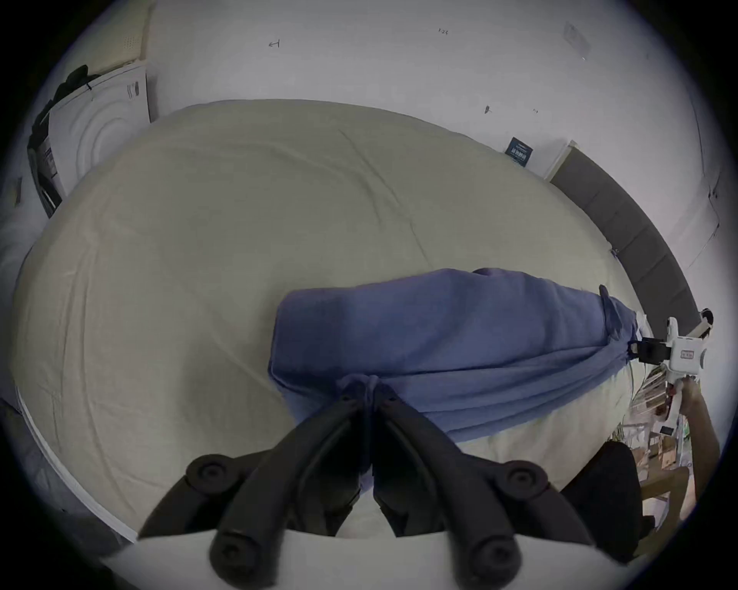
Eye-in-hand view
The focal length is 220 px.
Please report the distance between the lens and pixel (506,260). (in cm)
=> ~23.7 cm
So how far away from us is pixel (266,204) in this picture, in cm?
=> ~18.8 cm
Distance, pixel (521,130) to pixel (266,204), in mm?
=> ~1309 mm
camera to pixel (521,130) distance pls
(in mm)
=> ~738 mm
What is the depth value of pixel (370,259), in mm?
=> ~179 mm
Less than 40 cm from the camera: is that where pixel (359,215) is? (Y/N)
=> Y
